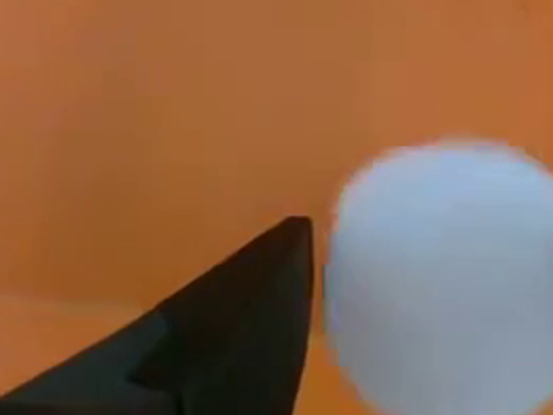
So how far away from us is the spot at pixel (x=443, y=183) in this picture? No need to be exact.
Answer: 10 centimeters.
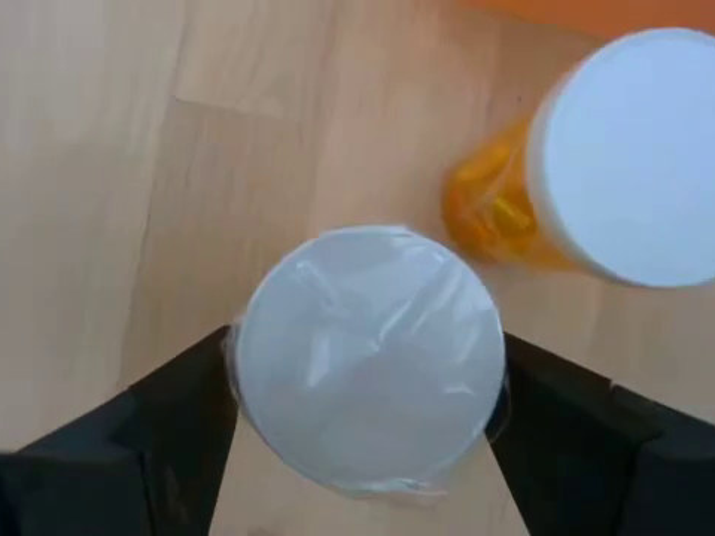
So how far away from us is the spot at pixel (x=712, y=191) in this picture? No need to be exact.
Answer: 9 centimeters.
